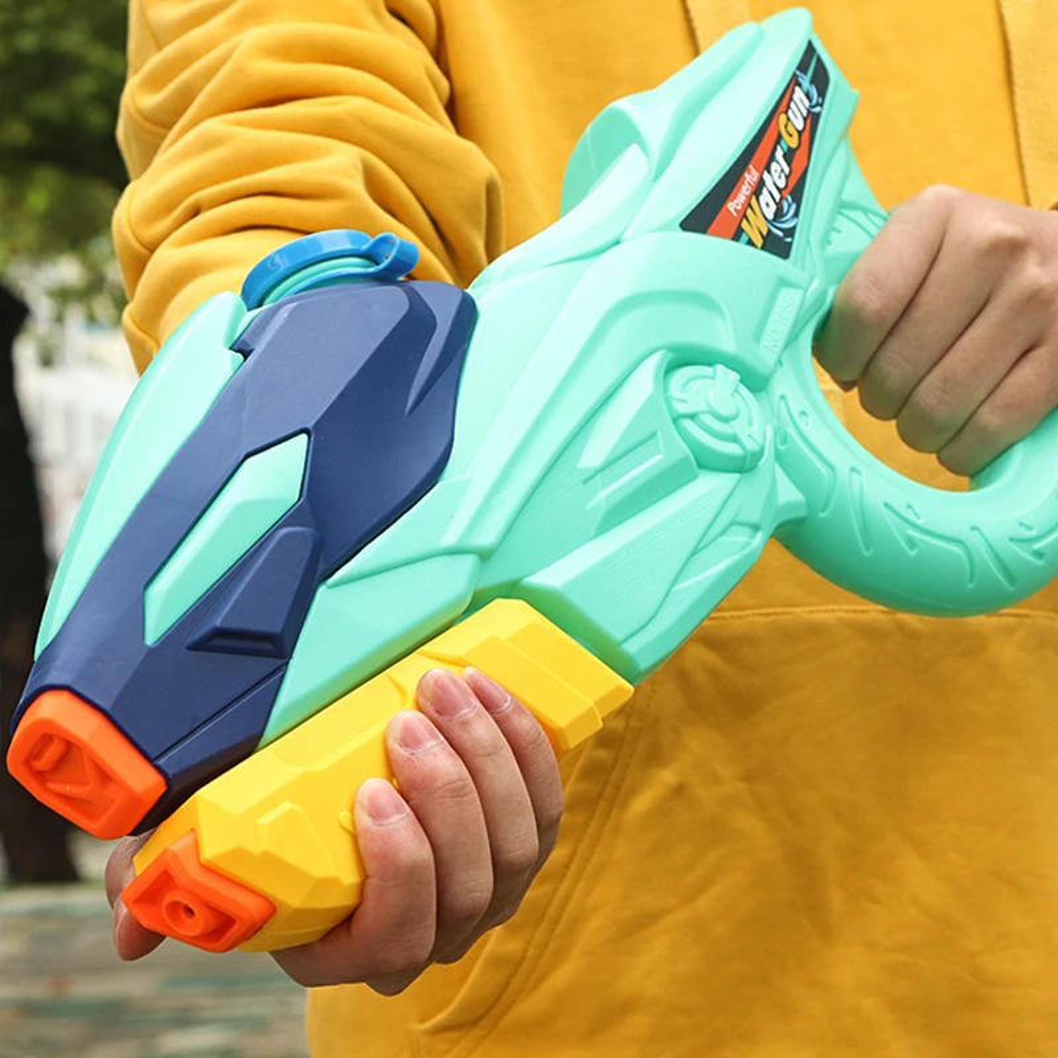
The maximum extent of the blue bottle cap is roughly 5.0 cm.
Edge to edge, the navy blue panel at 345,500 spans 6.2 cm.
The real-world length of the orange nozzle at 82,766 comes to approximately 3.9 cm.
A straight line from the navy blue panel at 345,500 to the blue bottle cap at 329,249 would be 8.3 cm long.
